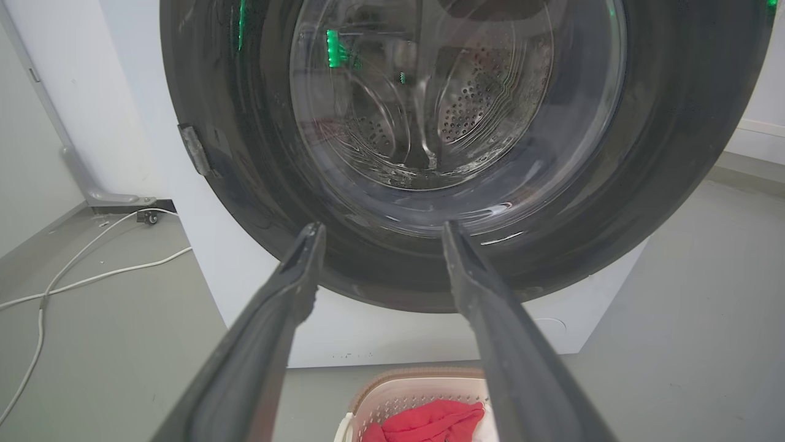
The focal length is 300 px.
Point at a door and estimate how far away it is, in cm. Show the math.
Location: (674, 153)
Edge pixels: (194, 156), (719, 156)
Apparent size = 719 - 194 = 525 px
Real size ≈ 48.8 cm
Distance = focal length * real size / apparent size = 300 * 48.8 / 525 = 27.9 cm
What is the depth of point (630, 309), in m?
0.678
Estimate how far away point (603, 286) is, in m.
0.452
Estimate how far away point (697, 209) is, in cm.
101.8
